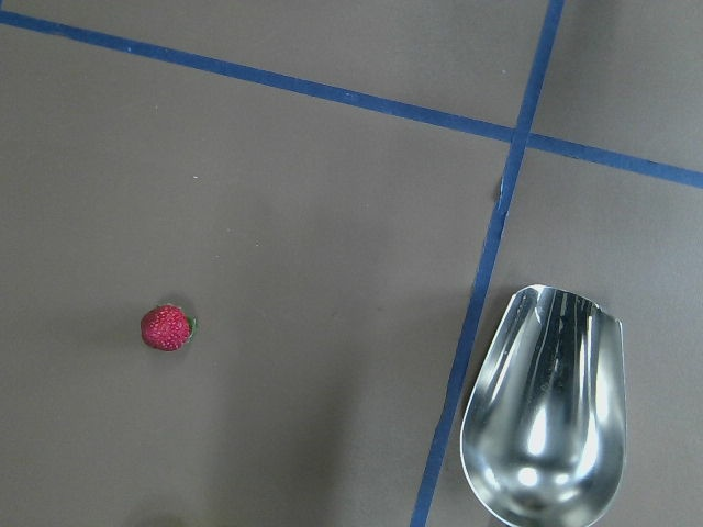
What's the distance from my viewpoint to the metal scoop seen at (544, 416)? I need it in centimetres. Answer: 32.5 cm
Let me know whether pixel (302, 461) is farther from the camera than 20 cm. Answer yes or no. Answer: yes
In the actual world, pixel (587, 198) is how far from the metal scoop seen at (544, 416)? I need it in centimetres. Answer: 14.8 cm
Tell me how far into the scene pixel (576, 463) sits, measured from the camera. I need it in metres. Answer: 0.318 m
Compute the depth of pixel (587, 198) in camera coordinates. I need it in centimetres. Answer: 34.4 cm
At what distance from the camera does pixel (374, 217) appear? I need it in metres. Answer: 0.355 m
